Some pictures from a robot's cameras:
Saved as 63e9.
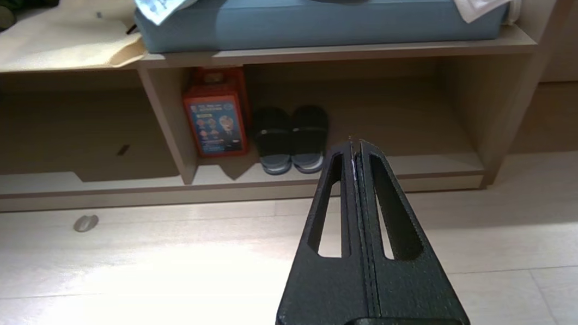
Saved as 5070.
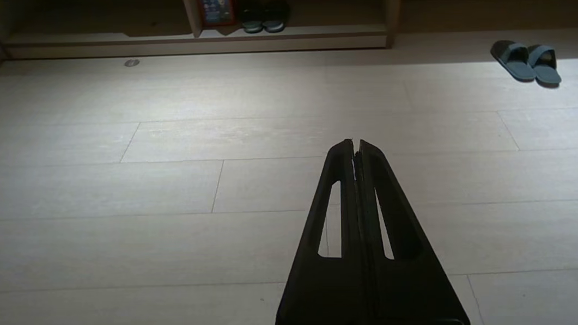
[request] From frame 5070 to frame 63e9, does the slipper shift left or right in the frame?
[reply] Left.
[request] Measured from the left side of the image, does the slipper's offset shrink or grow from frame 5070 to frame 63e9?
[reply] Shrink.
